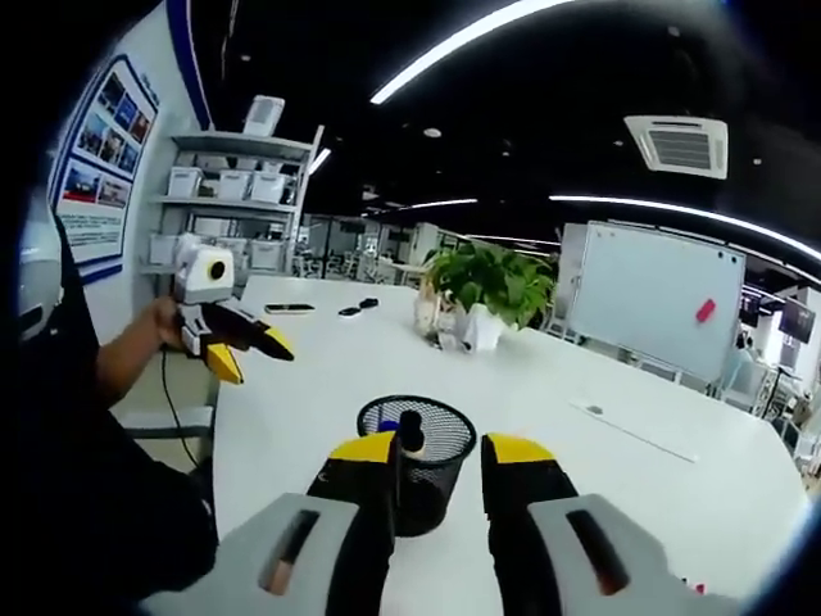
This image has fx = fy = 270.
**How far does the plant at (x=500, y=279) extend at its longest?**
~0.361 metres

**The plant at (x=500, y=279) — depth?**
~0.663 metres

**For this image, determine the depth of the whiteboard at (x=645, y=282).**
~0.979 metres

